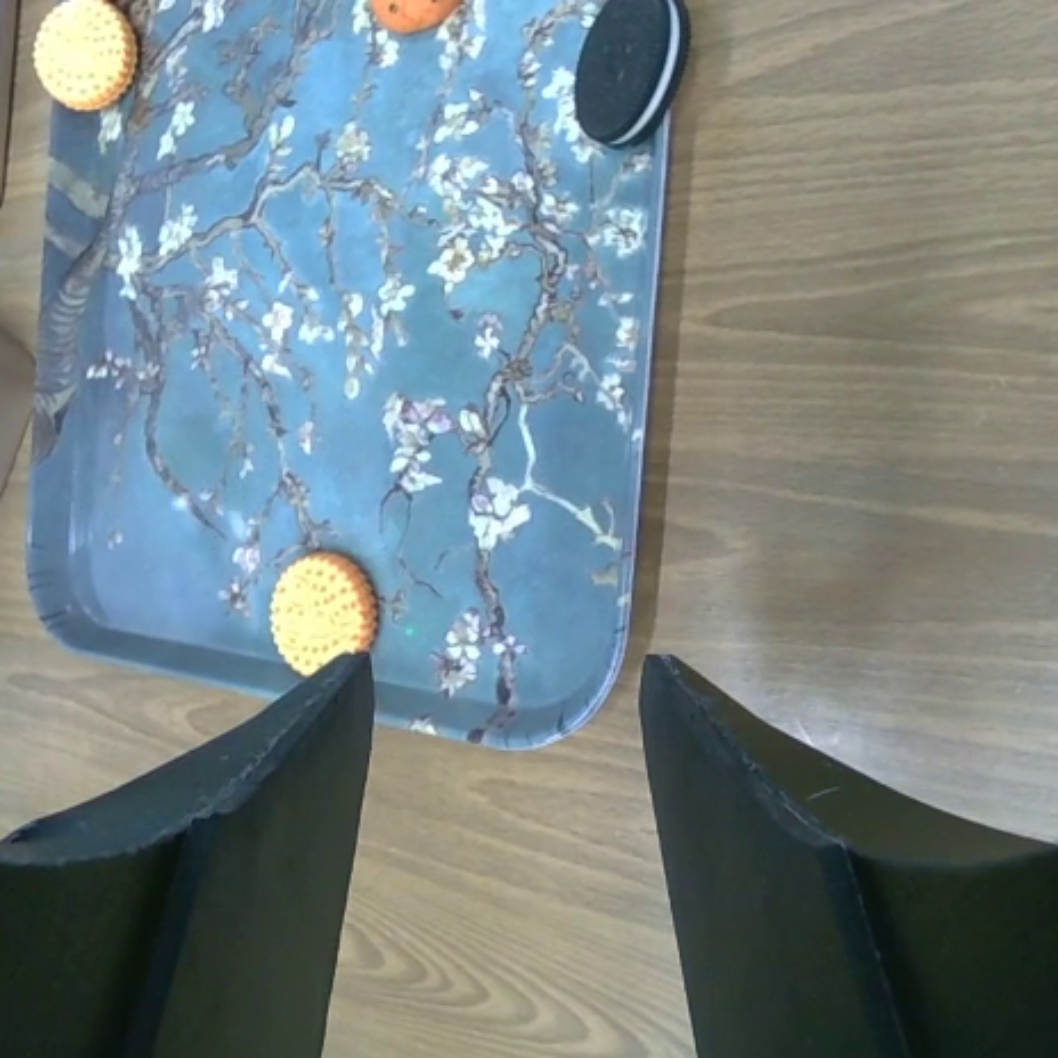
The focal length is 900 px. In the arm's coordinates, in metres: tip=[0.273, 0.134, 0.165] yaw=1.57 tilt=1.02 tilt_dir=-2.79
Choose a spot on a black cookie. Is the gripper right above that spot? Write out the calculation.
Black cookie: pixel (637, 46)
Going straight down, the gripper lands at: (740, 622)
Offset right in the picture: about -0.018 m
Offset up in the picture: about 0.175 m
Picture right, in the arm's axes = (cos(yaw), sin(yaw)) = (cos(1.57), sin(1.57)) = (0.001, 1.000)
Picture up, in the arm's axes = (-sin(yaw), cos(yaw)) = (-1.000, 0.001)
Move = offset right * picture right + offset up * picture up = -0.018 * (0.001, 1.000) + 0.175 * (-1.000, 0.001) = (-0.175, -0.018) m
Goal = tip + move = (0.273, 0.134) + (-0.175, -0.018) = (0.098, 0.116) m
Distance to move = sqrt((-0.175)^2 + (-0.018)^2) = 0.176 m
Lined up (within 0.02 m)? 0.176 >= 0.02, so no
